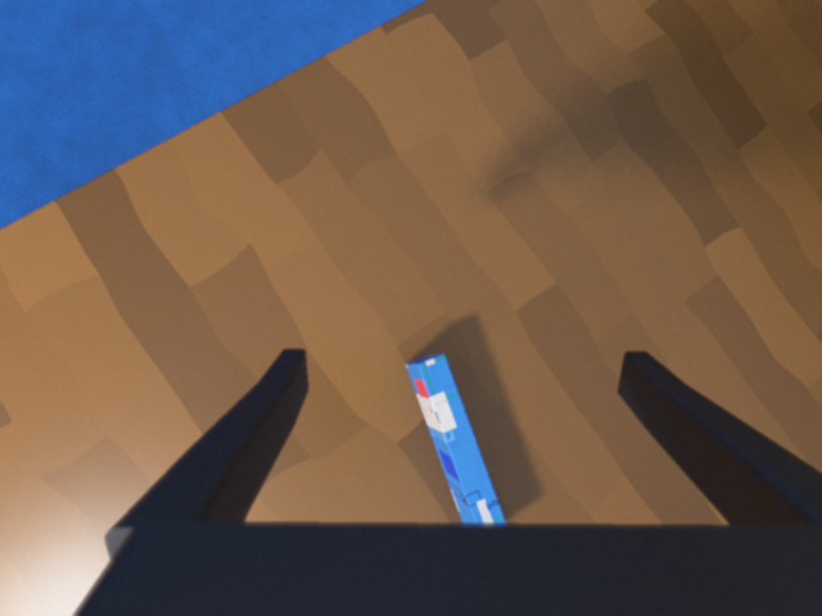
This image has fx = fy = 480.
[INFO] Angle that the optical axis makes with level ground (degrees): 77
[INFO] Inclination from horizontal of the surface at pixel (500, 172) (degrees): 0
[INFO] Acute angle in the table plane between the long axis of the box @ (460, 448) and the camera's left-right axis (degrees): 70
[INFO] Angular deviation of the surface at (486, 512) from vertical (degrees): 90
